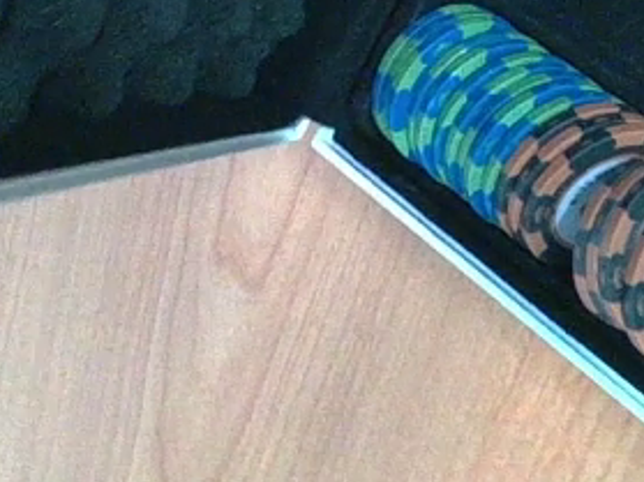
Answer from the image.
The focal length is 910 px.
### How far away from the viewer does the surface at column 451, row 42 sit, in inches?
8.1 in

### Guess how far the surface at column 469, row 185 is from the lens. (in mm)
207 mm

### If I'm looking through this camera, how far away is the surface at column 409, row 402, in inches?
10.6 in

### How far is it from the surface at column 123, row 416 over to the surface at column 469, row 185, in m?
0.190 m

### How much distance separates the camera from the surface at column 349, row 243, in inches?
10.8 in

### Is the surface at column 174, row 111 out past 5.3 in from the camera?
yep

